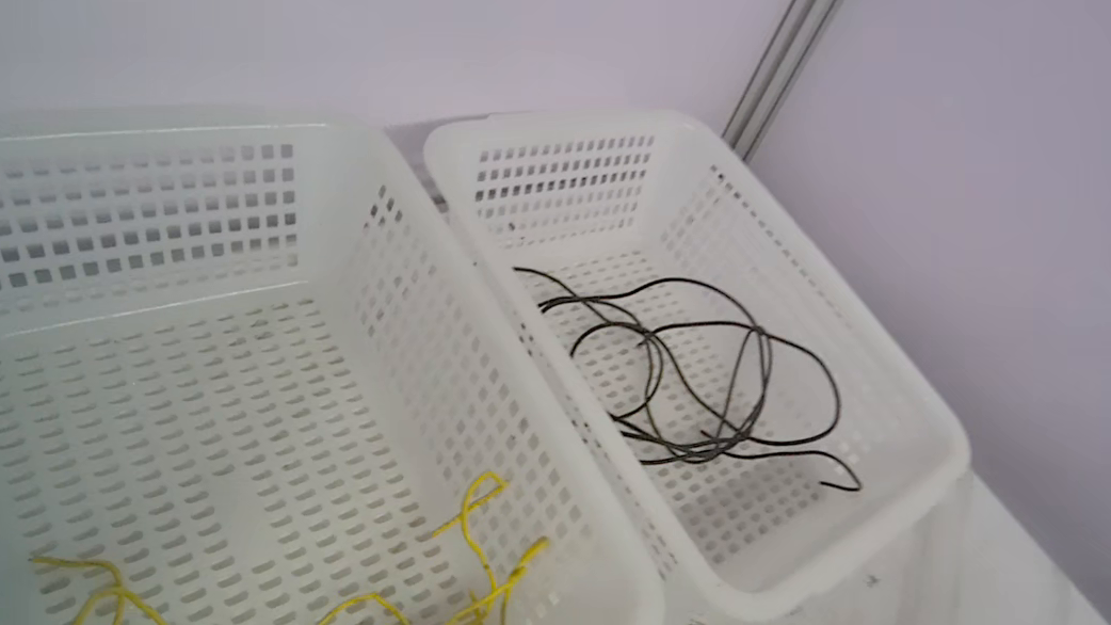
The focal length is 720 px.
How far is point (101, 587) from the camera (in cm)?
32.9
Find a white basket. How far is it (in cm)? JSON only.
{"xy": [611, 201], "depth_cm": 59.7}
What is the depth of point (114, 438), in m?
0.37
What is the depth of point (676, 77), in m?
0.68
